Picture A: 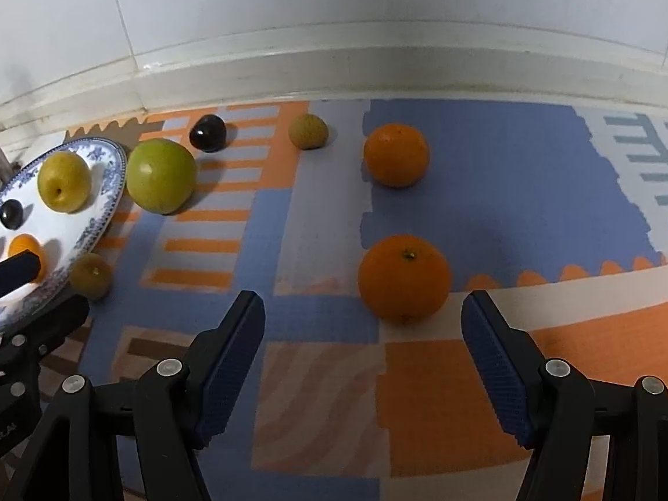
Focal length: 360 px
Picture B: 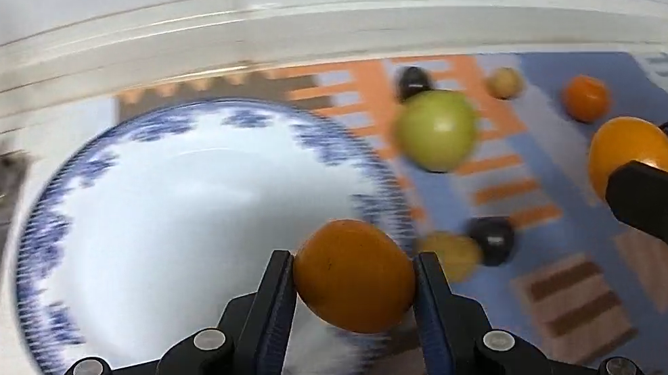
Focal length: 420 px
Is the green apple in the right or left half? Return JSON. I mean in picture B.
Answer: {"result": "right"}
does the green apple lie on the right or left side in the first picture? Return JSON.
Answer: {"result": "left"}
